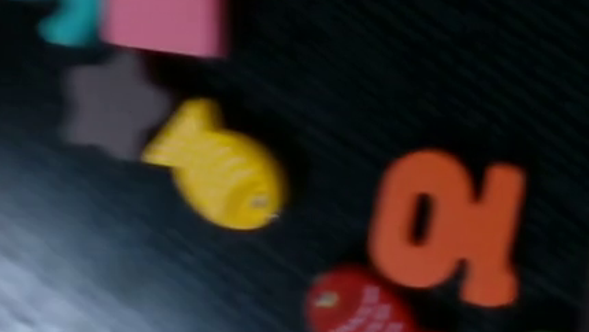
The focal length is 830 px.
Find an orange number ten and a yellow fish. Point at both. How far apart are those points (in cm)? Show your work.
Orange number ten: at (451, 225), depth ≈ 24.9 cm
Yellow fish: at (217, 166), depth ≈ 26.3 cm
Offset in the image plane ≈ 7.4 cm
Depth offset = 26.3 - 24.9 = 1.4 cm
Total distance = √(offset in the image plane² + depth offset²) = √(7.4² + 1.4²) = 7.5 cm
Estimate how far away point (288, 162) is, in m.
0.268
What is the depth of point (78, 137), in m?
0.283
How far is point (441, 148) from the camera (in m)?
0.257
